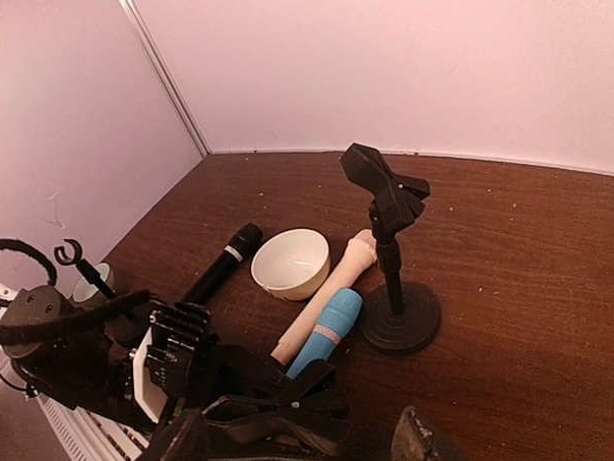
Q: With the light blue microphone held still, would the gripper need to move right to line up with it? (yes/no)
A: Yes.
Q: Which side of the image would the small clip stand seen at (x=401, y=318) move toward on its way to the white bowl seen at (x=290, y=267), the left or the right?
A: Left.
